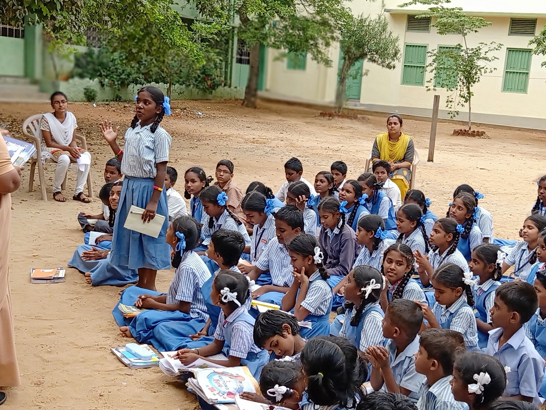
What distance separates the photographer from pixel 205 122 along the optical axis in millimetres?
18031

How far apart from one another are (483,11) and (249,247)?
15.5 meters

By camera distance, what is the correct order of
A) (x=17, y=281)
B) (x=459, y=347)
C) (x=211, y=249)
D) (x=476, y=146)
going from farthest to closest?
(x=476, y=146)
(x=17, y=281)
(x=211, y=249)
(x=459, y=347)

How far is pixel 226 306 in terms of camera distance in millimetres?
4142

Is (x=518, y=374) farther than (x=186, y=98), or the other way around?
(x=186, y=98)

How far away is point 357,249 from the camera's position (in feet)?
19.5

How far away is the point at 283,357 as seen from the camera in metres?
3.73

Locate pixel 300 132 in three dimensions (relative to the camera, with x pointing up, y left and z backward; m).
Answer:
(1.74, -0.68, -17.64)

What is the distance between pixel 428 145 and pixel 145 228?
12.3 metres

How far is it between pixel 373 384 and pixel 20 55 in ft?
7.53

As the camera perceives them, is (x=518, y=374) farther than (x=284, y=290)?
No

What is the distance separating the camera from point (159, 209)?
562cm

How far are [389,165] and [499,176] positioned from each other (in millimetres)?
5468

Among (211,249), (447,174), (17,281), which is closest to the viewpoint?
(211,249)

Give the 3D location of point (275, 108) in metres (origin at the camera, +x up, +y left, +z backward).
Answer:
(3.09, -0.09, -23.53)

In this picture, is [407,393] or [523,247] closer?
[407,393]

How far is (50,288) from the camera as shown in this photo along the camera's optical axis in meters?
5.68

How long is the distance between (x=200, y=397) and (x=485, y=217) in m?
3.61

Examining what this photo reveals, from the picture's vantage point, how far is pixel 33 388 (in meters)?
3.99

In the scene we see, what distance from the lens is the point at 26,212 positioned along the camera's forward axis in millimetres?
7985

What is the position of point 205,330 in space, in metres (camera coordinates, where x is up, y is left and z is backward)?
(-0.83, 0.44, -4.72)

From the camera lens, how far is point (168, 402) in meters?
3.97

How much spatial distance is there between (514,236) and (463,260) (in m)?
3.24
